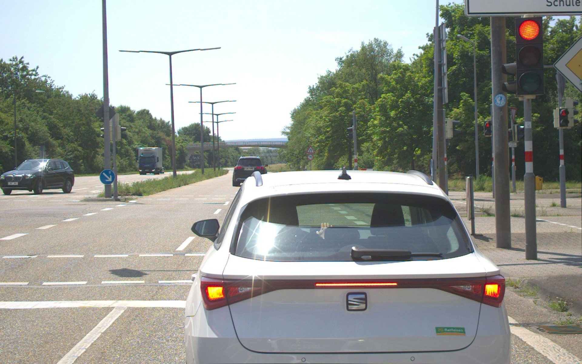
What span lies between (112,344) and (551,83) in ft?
27.7

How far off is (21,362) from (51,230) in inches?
586

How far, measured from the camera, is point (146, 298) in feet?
37.5

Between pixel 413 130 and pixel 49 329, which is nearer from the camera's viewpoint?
pixel 49 329

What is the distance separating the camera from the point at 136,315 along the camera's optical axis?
1017cm

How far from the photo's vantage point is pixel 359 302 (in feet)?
15.7

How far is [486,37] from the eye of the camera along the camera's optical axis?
6117cm

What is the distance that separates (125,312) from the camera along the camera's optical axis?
1037cm

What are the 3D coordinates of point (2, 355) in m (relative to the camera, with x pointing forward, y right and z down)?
(8.18, -2.26, 1.39)

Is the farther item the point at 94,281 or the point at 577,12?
the point at 577,12

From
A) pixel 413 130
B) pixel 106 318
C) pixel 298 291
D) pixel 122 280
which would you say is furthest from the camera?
pixel 413 130

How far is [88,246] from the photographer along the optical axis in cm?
1839

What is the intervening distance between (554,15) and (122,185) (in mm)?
30876

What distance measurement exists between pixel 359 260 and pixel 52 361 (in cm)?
380

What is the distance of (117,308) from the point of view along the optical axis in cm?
1071

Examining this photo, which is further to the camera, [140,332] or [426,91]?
[426,91]

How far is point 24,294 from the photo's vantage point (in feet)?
38.7

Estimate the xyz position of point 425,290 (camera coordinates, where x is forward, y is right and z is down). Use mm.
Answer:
(4805, 632, 513)

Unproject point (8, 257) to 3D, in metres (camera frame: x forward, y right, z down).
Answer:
(16.24, -4.38, 1.23)

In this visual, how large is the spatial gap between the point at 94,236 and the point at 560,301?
1226 centimetres

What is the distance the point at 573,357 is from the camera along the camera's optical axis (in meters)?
7.87

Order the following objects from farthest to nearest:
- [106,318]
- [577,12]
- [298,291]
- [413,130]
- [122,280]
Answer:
[413,130]
[577,12]
[122,280]
[106,318]
[298,291]

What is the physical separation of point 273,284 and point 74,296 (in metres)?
7.22
